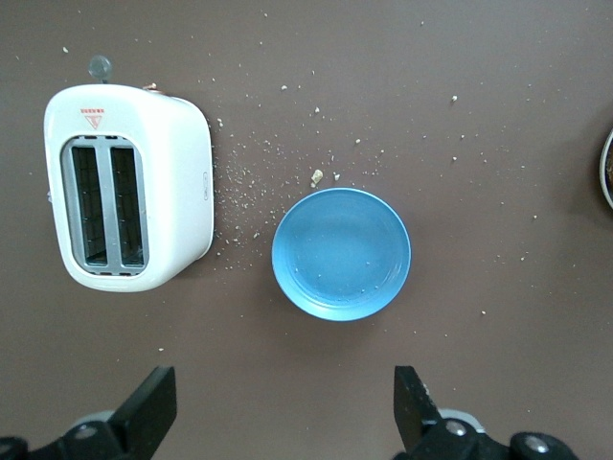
If you measured from the camera, would the spot at (262, 215) or the spot at (184, 206) be closer? Answer: The spot at (184, 206).
How far is the spot at (304, 420) to the spot at (30, 43)? Roughly is fine. Answer: 69 cm.
Which is farther away in this picture, the spot at (304, 420) or the spot at (495, 46)? Answer: The spot at (304, 420).
Less than 140 cm between the lens and the spot at (296, 371)? Answer: Yes.
What's the depth of the spot at (264, 109) in this frame? Roughly is fine. Answer: 51 cm.
Range to the spot at (30, 43)? Roughly is fine. Answer: 51 cm.
